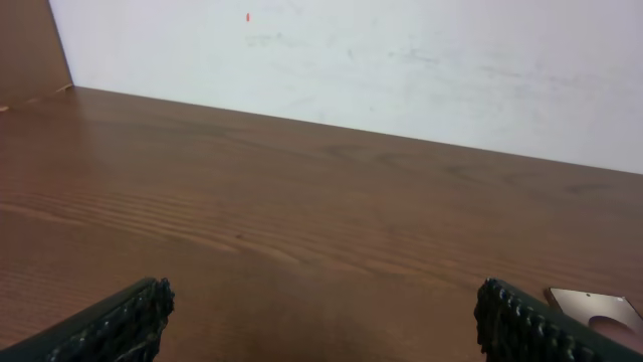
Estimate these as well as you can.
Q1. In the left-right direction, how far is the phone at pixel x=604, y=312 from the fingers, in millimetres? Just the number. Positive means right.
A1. +265

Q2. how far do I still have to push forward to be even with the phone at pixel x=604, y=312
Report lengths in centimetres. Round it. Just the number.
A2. 15

